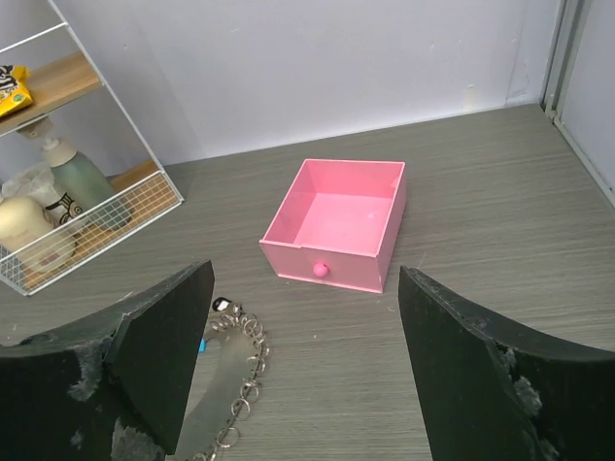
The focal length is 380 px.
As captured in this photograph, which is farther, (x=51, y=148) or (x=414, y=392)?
(x=51, y=148)

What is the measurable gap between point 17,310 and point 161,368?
0.667 metres

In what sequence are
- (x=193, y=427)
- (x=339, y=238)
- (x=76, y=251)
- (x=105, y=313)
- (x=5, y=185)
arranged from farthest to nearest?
(x=76, y=251)
(x=5, y=185)
(x=339, y=238)
(x=193, y=427)
(x=105, y=313)

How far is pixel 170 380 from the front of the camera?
10.8cm

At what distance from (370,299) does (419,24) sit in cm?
44.0

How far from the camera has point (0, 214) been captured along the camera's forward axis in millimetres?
559

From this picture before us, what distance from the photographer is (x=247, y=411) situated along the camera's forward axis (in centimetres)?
40.9

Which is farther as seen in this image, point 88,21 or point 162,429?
point 88,21

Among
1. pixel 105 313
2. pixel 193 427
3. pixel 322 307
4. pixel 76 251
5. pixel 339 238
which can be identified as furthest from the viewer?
pixel 76 251

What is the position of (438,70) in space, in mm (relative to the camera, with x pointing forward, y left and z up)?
(642, -224, 273)

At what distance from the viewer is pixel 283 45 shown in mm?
630

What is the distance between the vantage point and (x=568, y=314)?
394mm

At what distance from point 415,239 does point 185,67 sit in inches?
19.45

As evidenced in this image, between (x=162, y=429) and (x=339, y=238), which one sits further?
(x=339, y=238)

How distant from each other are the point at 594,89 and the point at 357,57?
1.158 feet

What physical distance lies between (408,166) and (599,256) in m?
0.284

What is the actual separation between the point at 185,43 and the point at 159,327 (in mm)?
658

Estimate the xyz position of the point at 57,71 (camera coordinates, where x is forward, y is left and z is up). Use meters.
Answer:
(0.574, 0.379, 0.242)

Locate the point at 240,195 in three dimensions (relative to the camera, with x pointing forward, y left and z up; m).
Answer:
(0.667, 0.117, 0.061)

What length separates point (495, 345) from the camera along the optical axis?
74mm

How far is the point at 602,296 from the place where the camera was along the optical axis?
1.305 feet

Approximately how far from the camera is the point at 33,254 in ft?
1.968

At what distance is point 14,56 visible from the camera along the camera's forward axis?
685 mm
